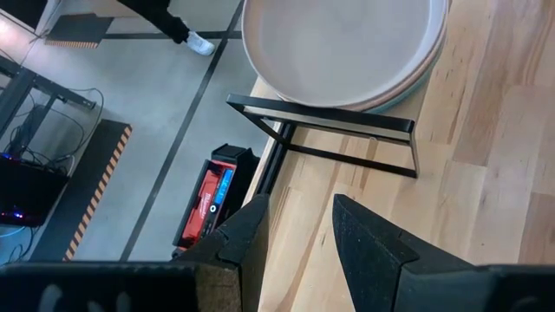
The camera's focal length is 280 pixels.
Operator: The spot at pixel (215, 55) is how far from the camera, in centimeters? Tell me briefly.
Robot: The camera is separated from the spot at pixel (215, 55) by 207.4 cm.
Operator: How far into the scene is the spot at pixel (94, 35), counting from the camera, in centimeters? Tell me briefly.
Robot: Measured from the camera, the spot at pixel (94, 35) is 306.7 cm away.
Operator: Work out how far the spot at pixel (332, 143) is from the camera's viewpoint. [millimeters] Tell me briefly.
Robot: The spot at pixel (332, 143) sits 447 mm from the camera.
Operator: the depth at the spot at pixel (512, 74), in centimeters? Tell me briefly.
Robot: The camera sees the spot at pixel (512, 74) at a depth of 36.7 cm.
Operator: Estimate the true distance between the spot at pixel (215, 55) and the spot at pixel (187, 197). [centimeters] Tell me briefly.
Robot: Between the spot at pixel (215, 55) and the spot at pixel (187, 197), the distance is 106.5 cm.
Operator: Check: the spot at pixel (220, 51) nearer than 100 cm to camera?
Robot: no
